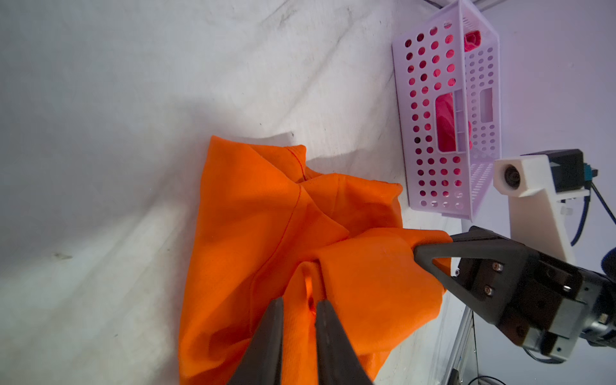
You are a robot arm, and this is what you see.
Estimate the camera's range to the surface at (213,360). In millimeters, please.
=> 128 millimetres
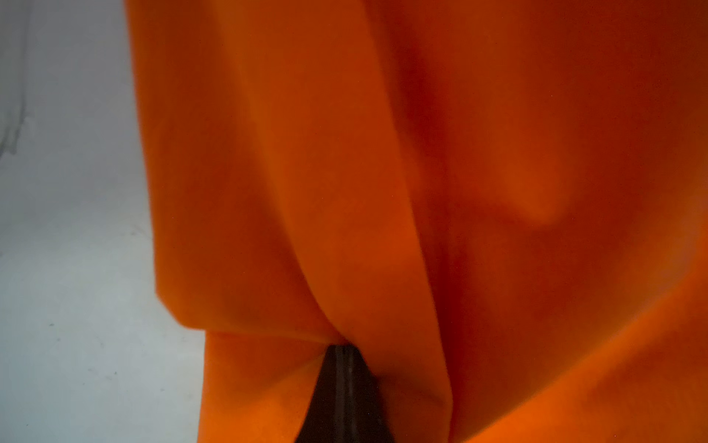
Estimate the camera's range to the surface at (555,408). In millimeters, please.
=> 88 millimetres
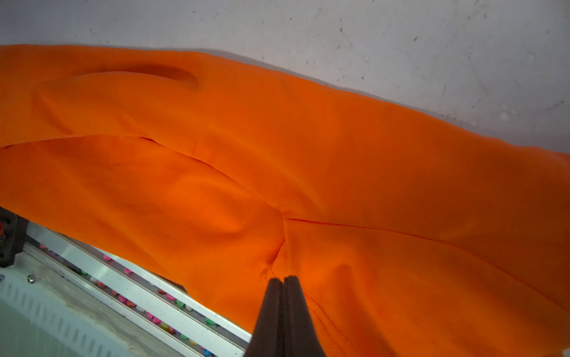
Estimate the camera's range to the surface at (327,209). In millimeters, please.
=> 144 millimetres
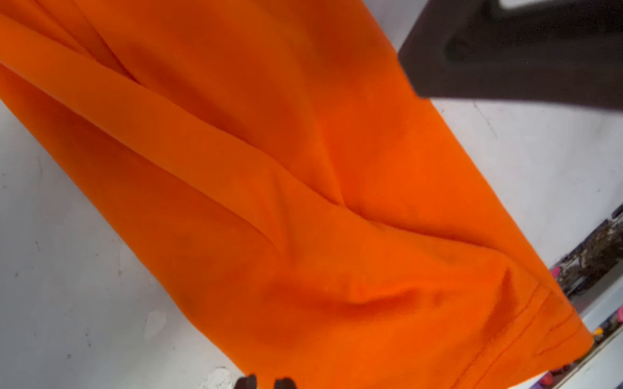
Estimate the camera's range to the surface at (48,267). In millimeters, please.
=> 157 millimetres
